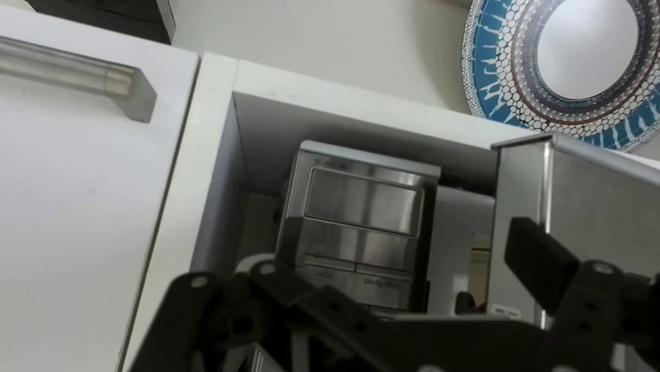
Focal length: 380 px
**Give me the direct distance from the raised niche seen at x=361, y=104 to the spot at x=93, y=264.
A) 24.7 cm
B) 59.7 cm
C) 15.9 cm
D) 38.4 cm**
C

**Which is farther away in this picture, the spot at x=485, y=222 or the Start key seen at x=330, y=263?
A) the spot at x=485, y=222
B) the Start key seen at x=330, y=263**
A

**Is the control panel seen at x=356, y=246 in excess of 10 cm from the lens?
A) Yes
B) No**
A

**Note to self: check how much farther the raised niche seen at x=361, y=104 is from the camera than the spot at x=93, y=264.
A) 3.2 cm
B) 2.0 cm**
A

